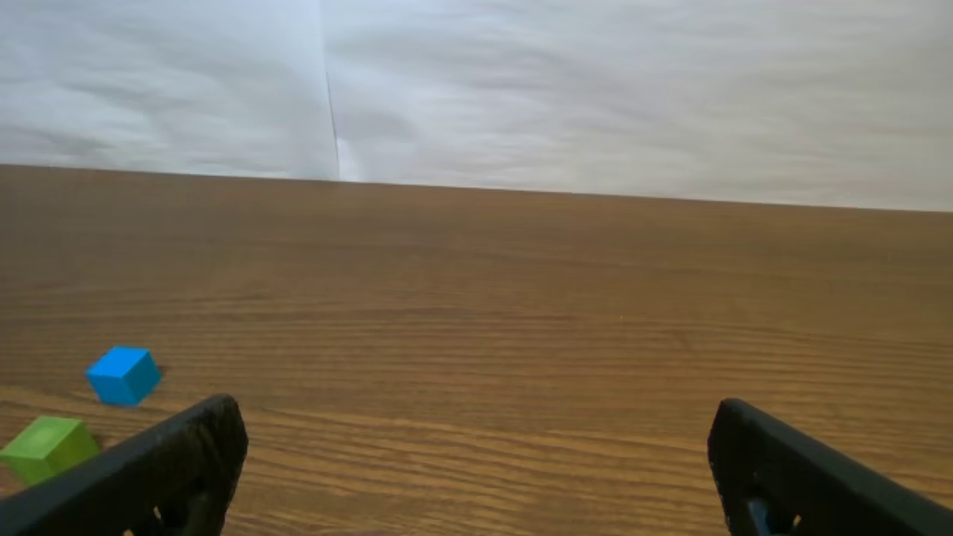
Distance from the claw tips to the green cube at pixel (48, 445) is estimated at 29 centimeters.
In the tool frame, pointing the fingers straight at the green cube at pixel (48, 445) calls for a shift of 23 centimeters left and 13 centimeters down.
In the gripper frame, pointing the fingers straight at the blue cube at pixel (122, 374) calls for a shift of 23 centimeters left and 13 centimeters down.
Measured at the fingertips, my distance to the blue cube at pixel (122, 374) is 31 centimeters.
